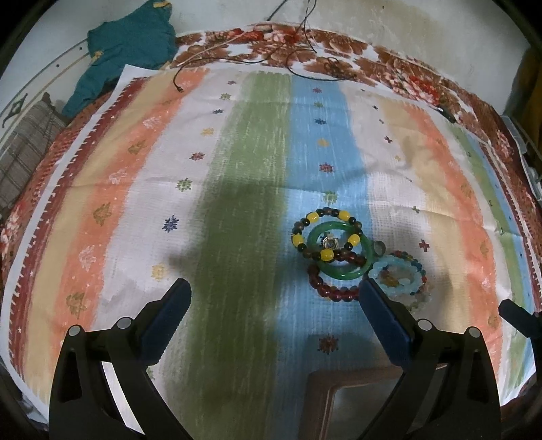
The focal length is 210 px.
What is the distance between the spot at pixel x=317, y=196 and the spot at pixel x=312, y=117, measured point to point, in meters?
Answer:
About 0.182 metres, straight-line.
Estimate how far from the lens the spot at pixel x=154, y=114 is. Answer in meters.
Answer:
It's roughly 0.331 metres from the lens.
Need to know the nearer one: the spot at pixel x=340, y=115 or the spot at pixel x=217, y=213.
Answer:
It's the spot at pixel x=217, y=213.
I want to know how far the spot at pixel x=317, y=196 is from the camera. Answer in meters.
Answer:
Approximately 0.260 metres.
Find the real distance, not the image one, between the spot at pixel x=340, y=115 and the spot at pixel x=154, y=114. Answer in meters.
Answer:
approx 0.378 metres
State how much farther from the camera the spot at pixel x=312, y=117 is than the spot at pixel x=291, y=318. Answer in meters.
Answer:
It's 0.154 metres farther away.
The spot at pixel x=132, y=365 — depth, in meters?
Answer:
Roughly 0.046 metres from the viewpoint.
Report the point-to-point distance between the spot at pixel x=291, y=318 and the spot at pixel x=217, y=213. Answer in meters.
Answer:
0.142 metres
